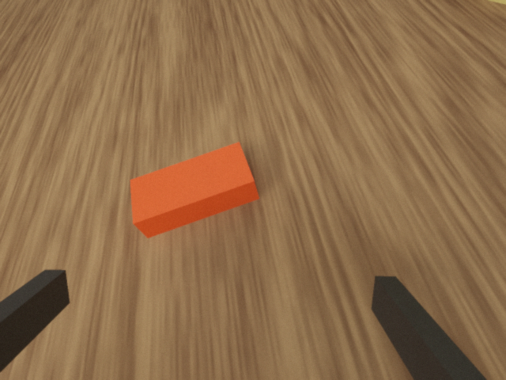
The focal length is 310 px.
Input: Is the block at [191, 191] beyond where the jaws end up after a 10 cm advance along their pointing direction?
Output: no
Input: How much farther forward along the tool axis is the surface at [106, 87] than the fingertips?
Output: around 14.6 cm
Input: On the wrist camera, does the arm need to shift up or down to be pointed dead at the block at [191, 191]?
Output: up
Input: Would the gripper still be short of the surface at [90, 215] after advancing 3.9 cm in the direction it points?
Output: yes
